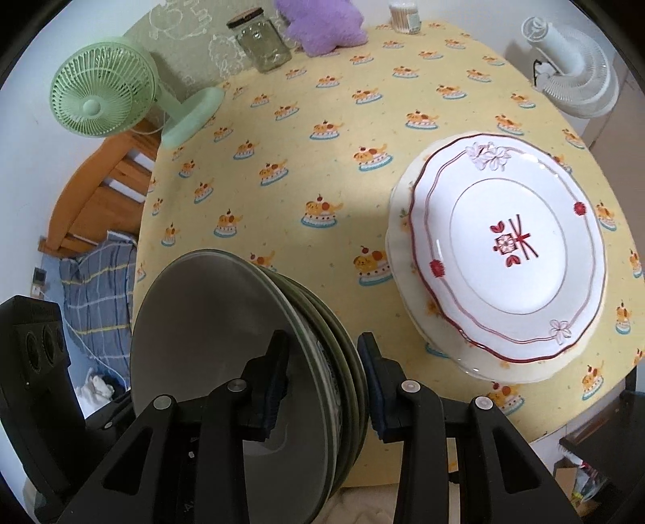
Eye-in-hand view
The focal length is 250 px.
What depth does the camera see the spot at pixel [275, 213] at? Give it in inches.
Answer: Roughly 10 in.
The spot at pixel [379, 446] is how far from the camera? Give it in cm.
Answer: It's about 17 cm away.
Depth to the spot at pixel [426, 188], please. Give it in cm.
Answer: Looks like 16 cm.
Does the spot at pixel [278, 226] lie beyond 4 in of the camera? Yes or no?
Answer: Yes.
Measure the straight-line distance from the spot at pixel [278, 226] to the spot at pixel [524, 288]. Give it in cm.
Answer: Roughly 23 cm.
